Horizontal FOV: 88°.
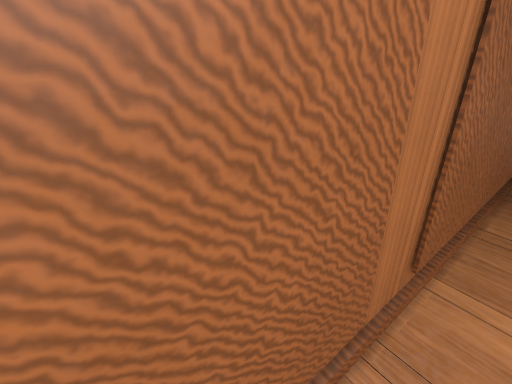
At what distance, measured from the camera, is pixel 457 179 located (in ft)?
4.509

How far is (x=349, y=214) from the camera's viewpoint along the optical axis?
786 millimetres

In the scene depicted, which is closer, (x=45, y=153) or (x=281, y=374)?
(x=45, y=153)

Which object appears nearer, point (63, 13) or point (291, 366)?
point (63, 13)

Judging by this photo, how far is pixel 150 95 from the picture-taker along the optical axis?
344 mm

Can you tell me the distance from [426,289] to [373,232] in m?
1.148

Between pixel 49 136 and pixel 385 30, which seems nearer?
pixel 49 136

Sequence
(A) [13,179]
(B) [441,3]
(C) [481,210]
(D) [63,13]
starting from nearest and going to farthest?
(D) [63,13]
(A) [13,179]
(B) [441,3]
(C) [481,210]

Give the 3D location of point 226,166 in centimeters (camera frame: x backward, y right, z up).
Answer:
(-45.5, -5.1, 4.4)

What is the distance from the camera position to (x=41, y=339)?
36.5 cm

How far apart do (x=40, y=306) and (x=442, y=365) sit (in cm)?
169.8

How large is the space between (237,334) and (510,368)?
1514 mm

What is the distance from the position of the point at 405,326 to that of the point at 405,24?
153.2 cm

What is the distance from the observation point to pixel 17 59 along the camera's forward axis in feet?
0.852

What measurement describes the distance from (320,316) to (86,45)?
944 mm

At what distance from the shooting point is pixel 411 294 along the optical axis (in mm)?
1581

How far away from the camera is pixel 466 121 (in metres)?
1.147

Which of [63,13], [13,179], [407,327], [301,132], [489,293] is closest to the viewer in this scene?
[63,13]

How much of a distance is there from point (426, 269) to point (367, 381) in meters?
0.827

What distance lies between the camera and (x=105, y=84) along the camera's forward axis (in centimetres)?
31.0

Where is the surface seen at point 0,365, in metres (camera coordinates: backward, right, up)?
(-0.344, -0.331, -0.225)

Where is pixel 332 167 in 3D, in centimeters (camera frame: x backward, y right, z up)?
(-65.0, 18.7, 6.0)

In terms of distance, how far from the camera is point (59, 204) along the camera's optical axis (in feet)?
1.060
